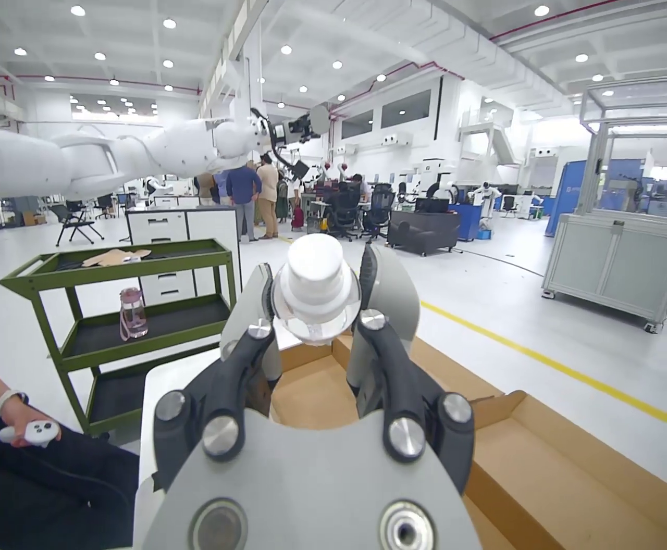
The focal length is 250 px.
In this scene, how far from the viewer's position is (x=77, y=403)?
865mm

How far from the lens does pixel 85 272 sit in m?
0.798

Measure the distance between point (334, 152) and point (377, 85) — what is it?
1949 millimetres

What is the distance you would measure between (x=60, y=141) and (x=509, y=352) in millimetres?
2230

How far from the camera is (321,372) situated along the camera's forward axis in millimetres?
607

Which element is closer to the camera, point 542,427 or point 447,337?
point 542,427

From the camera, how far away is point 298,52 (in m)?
4.702

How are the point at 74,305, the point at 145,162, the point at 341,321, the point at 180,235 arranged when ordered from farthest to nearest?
1. the point at 180,235
2. the point at 74,305
3. the point at 145,162
4. the point at 341,321

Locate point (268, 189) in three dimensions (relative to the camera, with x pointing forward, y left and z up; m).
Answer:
(4.309, 0.979, 1.310)

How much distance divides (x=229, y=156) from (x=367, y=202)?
14.396 feet

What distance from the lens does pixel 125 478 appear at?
575mm

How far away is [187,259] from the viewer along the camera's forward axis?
37.20 inches

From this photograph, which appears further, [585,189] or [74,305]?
[585,189]

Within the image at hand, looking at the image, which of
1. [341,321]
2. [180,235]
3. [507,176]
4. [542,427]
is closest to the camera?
[341,321]

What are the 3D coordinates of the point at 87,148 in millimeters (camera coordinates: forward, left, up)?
(436, 439, 219)

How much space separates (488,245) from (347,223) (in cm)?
258.7

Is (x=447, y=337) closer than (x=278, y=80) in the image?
Yes

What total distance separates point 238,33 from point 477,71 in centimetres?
406.2

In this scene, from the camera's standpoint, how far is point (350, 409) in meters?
0.505

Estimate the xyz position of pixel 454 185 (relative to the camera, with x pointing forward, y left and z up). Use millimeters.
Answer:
(3916, -2068, 1292)

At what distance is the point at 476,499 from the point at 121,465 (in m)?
0.807

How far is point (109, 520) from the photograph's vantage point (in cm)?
50.7

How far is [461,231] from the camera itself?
4.598m
